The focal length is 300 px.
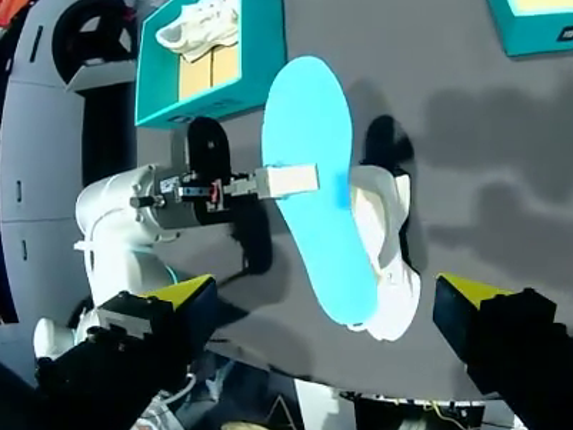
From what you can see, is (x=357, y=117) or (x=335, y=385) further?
(x=335, y=385)

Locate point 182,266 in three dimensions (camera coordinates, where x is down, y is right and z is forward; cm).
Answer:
(15.2, -30.0, 83.0)

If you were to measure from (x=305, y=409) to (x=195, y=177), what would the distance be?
3.313 ft

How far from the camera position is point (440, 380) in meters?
0.45

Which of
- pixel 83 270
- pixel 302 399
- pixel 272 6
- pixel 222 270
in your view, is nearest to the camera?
pixel 272 6

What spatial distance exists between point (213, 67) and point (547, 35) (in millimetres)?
699

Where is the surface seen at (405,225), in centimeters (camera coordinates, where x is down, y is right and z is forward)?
(1.9, 19.0, 46.4)

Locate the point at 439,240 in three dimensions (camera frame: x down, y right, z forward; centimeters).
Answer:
(4.6, 23.7, 43.4)

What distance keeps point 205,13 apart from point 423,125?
20.17 inches

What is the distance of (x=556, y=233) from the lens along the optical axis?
0.32 meters

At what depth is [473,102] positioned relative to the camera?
0.37m

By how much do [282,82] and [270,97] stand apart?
1.9cm

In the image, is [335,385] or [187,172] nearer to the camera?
[187,172]

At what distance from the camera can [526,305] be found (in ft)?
0.20

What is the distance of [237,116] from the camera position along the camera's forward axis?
0.64 m

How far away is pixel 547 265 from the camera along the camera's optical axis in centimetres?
33.2

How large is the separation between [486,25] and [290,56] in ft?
1.24

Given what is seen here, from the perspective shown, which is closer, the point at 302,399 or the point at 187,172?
the point at 187,172

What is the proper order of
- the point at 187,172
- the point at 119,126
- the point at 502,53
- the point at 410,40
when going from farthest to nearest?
the point at 119,126
the point at 410,40
the point at 502,53
the point at 187,172

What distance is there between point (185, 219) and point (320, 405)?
0.91m

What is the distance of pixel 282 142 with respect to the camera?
27.0cm

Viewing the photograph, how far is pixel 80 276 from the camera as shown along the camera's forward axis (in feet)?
6.82

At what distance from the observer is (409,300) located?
431 millimetres
